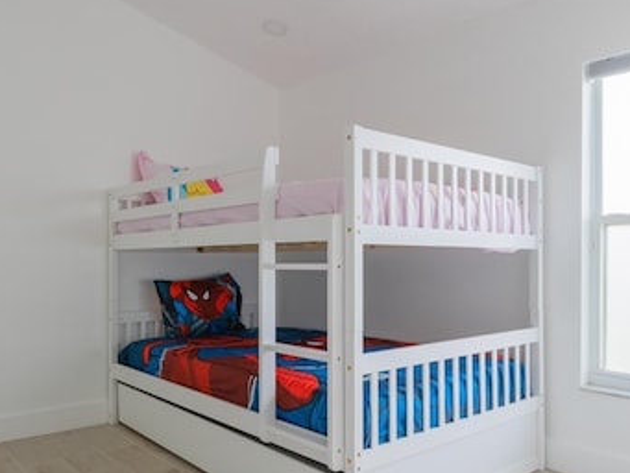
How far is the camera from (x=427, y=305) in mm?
3071

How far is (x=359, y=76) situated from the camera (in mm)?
3485

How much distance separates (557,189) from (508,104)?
48 centimetres

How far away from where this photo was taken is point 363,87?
11.4ft

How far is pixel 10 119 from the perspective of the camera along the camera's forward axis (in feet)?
8.75

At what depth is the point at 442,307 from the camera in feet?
9.90

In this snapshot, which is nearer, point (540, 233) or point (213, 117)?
point (540, 233)

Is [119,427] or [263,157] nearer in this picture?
[263,157]

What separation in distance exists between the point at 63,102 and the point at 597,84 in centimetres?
264

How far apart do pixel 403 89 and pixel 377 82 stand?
0.67 feet

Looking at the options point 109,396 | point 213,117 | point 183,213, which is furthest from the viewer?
point 213,117

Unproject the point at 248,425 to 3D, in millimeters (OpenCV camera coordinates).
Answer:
(-262, 727, 2022)

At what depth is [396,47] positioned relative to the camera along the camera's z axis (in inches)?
129

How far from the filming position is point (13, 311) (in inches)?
104

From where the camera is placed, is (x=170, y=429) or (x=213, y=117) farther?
(x=213, y=117)

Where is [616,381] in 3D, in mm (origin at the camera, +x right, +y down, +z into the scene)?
(1269, 633, 2547)

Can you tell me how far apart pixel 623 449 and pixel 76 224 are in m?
2.82

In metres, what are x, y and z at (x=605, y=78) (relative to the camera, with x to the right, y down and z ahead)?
(1.23, -0.68, 2.64)

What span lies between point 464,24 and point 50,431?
3072 mm

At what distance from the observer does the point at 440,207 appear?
2.10 m

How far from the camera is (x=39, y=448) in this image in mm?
2475

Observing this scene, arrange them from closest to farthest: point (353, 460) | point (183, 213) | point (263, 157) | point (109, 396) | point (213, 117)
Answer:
point (353, 460) < point (263, 157) < point (183, 213) < point (109, 396) < point (213, 117)

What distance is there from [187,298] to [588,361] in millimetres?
2018
